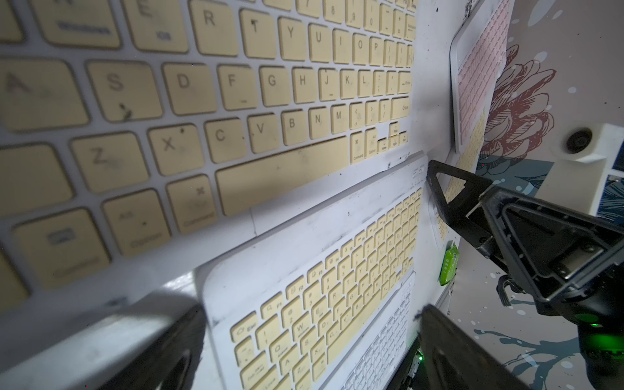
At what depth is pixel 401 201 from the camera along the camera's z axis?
0.220m

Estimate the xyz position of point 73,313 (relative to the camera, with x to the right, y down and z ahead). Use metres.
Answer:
(-0.070, 0.034, 0.065)

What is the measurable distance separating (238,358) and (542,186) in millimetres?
648

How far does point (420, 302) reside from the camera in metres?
0.374

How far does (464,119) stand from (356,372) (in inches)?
12.52

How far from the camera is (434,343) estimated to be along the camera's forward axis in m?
0.083

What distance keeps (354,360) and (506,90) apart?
23.90 inches

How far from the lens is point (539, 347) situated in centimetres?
52.3

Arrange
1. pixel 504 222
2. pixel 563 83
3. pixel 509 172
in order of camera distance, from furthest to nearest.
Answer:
1. pixel 509 172
2. pixel 563 83
3. pixel 504 222

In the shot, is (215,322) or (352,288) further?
(352,288)

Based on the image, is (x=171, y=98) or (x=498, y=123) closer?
(x=171, y=98)

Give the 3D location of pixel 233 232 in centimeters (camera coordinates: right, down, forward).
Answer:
(-3.4, 1.7, 9.6)

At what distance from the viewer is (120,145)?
0.061m

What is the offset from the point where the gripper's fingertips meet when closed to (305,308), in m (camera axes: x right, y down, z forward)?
(-0.003, 0.022, 0.047)

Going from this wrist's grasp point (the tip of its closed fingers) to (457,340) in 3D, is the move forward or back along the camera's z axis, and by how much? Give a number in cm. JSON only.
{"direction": "back", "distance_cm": 2.2}

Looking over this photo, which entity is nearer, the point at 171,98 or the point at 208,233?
the point at 171,98

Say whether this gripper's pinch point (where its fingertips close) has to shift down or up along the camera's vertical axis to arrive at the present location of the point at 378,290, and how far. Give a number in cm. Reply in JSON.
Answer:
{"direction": "down", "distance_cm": 4.4}

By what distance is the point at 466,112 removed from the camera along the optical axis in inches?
11.66

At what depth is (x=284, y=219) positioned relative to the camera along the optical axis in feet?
0.377

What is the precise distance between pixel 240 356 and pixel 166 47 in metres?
0.126

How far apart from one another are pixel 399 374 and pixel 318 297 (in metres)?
0.333

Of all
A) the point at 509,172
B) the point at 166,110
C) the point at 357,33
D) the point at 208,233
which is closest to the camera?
the point at 166,110

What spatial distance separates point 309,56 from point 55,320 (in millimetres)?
122

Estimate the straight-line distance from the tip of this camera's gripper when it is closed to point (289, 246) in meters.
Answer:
0.036

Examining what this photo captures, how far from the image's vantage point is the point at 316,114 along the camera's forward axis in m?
0.109

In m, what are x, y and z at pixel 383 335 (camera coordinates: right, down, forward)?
(0.088, 0.164, 0.265)

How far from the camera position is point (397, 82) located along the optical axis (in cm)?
16.0
